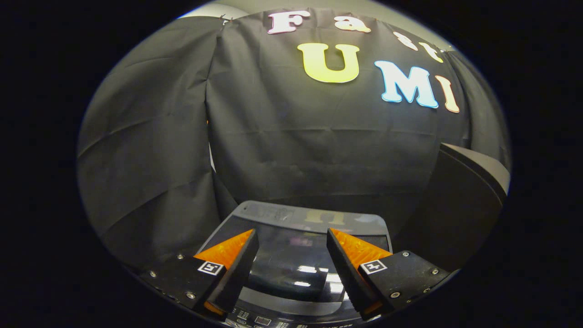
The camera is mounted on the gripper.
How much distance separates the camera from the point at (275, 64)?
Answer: 54.5 centimetres
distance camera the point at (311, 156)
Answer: 70.7 centimetres
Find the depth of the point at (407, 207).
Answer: 71.1 centimetres
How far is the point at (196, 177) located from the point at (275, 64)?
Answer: 71.3 centimetres
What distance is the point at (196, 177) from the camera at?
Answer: 56.2 centimetres
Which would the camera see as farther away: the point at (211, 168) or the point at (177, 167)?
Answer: the point at (211, 168)
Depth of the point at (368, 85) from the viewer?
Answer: 55.7 centimetres
